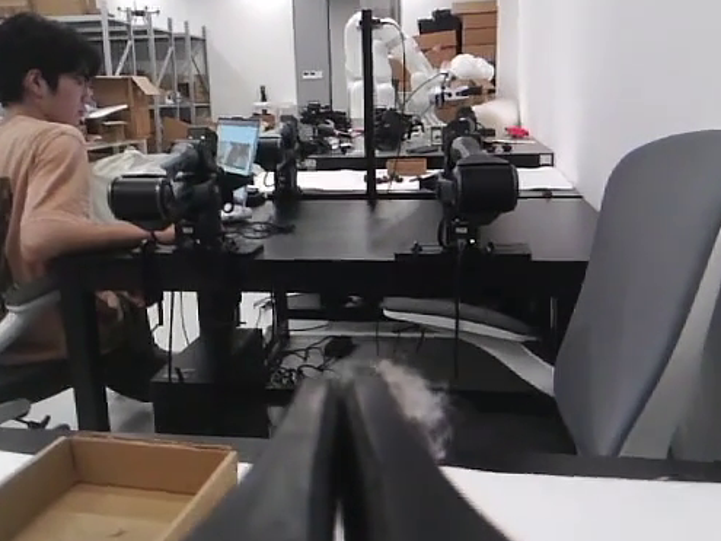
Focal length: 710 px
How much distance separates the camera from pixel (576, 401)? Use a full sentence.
The image puts pixel (576, 401) at a depth of 3.4ft.
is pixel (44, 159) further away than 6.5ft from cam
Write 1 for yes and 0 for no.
0
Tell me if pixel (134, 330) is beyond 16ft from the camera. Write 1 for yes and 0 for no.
0
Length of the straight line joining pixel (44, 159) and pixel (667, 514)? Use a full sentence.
The segment joining pixel (44, 159) and pixel (667, 514) has a length of 4.7ft.
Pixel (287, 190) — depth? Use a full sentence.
The image puts pixel (287, 190) at a depth of 7.1ft.
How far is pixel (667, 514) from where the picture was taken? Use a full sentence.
The camera is separated from pixel (667, 514) by 1.8ft.
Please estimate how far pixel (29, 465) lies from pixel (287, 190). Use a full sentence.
From pixel (29, 465) to pixel (287, 190) it is 5.4ft.
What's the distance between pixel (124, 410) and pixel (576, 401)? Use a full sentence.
Measured point to point, pixel (124, 410) and pixel (576, 401) are 6.0ft apart.
